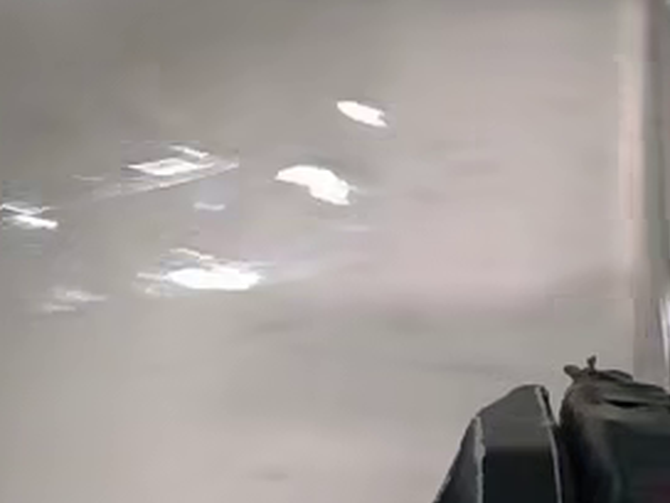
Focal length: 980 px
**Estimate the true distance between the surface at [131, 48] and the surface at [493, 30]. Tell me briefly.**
1.9 inches

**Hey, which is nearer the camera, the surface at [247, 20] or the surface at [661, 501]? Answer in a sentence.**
It's the surface at [661, 501].

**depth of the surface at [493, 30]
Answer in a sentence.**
I'd estimate 5.0 inches.

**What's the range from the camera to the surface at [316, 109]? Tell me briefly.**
Around 5.0 inches.

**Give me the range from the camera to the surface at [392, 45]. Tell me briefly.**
Roughly 5.1 inches from the viewpoint.

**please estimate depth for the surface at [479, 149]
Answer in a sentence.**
That's 4.8 inches.

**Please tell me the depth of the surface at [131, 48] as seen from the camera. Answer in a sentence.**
I'd estimate 5.4 inches.

